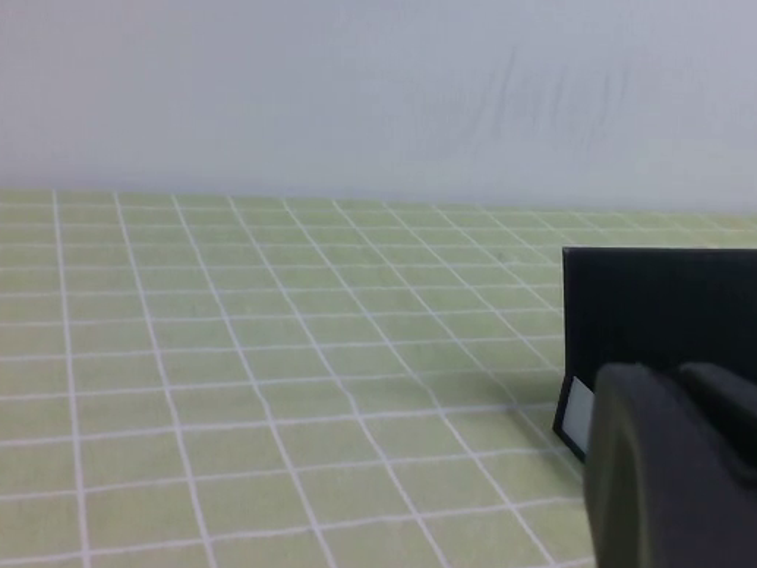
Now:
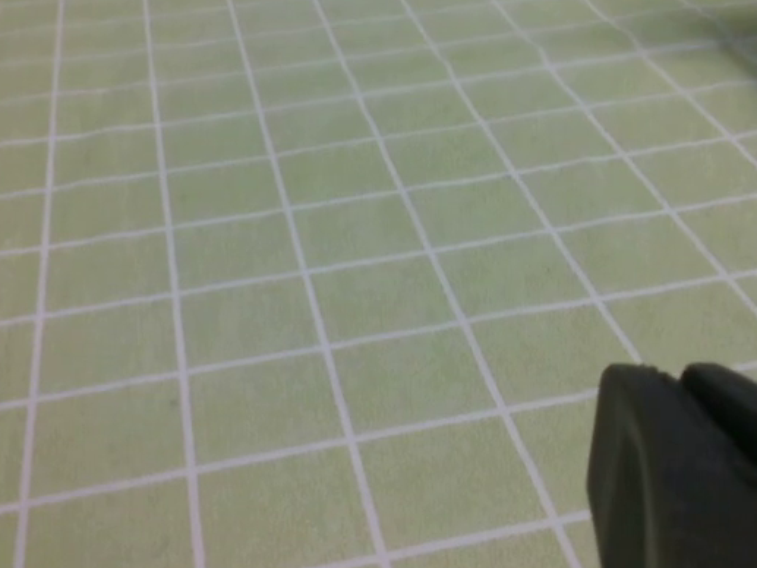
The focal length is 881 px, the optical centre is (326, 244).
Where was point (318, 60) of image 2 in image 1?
[143, 388]
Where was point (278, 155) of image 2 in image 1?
[87, 491]
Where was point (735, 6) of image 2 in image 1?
[521, 373]
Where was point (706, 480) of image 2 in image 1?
on the gripper
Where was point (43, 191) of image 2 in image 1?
out of view
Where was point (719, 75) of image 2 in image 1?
[504, 440]
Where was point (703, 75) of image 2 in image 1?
[490, 439]
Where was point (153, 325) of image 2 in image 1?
out of view
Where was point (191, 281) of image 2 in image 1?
out of view
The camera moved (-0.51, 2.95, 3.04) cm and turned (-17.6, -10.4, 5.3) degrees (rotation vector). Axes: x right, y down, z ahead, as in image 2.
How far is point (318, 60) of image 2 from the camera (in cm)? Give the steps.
In image 1: (143, 388)
Lens distortion: small
With the camera's turn undone = (143, 388) rotated by (17.6, 10.4, -5.3) degrees = (308, 123)
Shift in y = 123 − 60 = 63 px
Pixels from centre = 123 − 244 = -121 px
Depth = (focal length × move down − pixels from centre × move ahead) ÷ shift = (881 × 2.95 − (-121) × 3.04) ÷ 63 = (2598.95 − (-367.84)) ÷ 63 = 2966.79 ÷ 63 = 47.1 cm
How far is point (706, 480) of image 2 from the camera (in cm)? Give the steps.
In image 1: it moves with the camera, so can't triangulate
Estimated depth ≈ 7.9 cm
